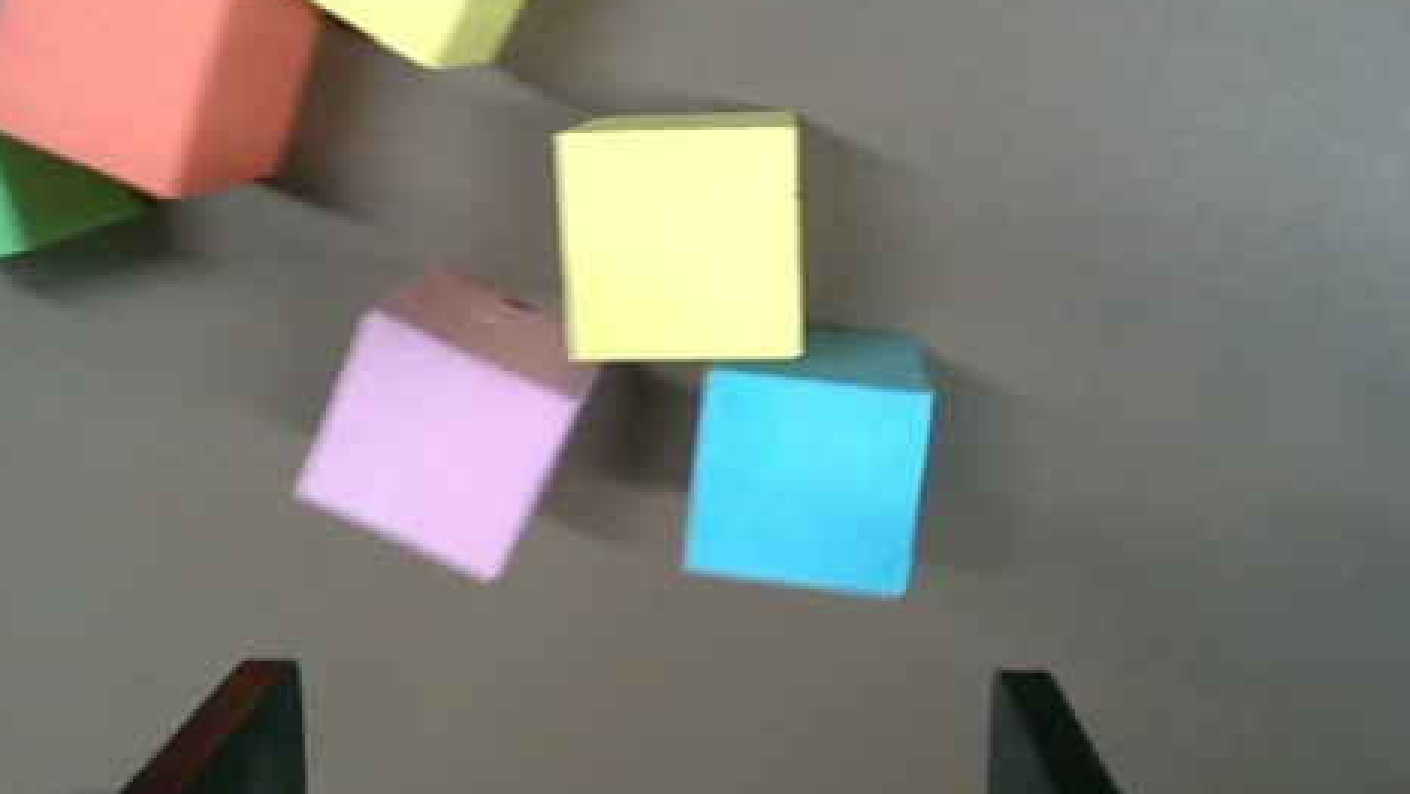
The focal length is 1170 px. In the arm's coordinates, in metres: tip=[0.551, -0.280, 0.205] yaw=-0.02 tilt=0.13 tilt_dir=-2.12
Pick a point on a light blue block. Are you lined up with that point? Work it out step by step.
Light blue block: pixel (810, 463)
Spot straight below the gripper: (719, 408)
Gap right in the picture: about 0.024 m
Gap up in the picture: about -0.016 m
Picture right, in the arm's axes = (cos(yaw), sin(yaw)) = (cos(-0.02), sin(-0.02)) = (1.000, -0.020)
Picture up, in the arm's axes = (-sin(yaw), cos(yaw)) = (0.020, 1.000)
Move = gap right * picture right + gap up * picture up = 0.024 * (1.000, -0.020) + (-0.016) * (0.020, 1.000) = (0.024, -0.016) m
Goal = tip + move = (0.551, -0.280) + (0.024, -0.016) = (0.575, -0.296) m
Length of the move = sqrt(0.024^2 + (-0.016)^2) = 0.029 m
Lined up (within 0.02 m)? 0.029 >= 0.02, so no
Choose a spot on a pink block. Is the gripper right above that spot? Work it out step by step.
Pink block: pixel (460, 393)
Spot straight below the gripper: (719, 408)
Gap right in the picture: about -0.070 m
Gap up in the picture: about 0.005 m
Picture right, in the arm's axes = (cos(yaw), sin(yaw)) = (cos(-0.02), sin(-0.02)) = (1.000, -0.020)
Picture up, in the arm's axes = (-sin(yaw), cos(yaw)) = (0.020, 1.000)
Move = gap right * picture right + gap up * picture up = -0.070 * (1.000, -0.020) + 0.005 * (0.020, 1.000) = (-0.070, 0.006) m
Goal = tip + move = (0.551, -0.280) + (-0.070, 0.006) = (0.481, -0.274) m
Length of the move = sqrt((-0.070)^2 + 0.006^2) = 0.070 m
Lined up (within 0.02 m)? 0.070 >= 0.02, so no
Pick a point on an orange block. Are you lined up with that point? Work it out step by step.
Orange block: pixel (152, 70)
Spot straight below the gripper: (719, 408)
Gap right in the picture: about -0.145 m
Gap up in the picture: about 0.092 m
Picture right, in the arm's axes = (cos(yaw), sin(yaw)) = (cos(-0.02), sin(-0.02)) = (1.000, -0.020)
Picture up, in the arm's axes = (-sin(yaw), cos(yaw)) = (0.020, 1.000)
Move = gap right * picture right + gap up * picture up = -0.145 * (1.000, -0.020) + 0.092 * (0.020, 1.000) = (-0.143, 0.095) m
Goal = tip + move = (0.551, -0.280) + (-0.143, 0.095) = (0.408, -0.185) m
Length of the move = sqrt((-0.143)^2 + 0.095^2) = 0.172 m
Lined up (within 0.02 m)? 0.172 >= 0.02, so no
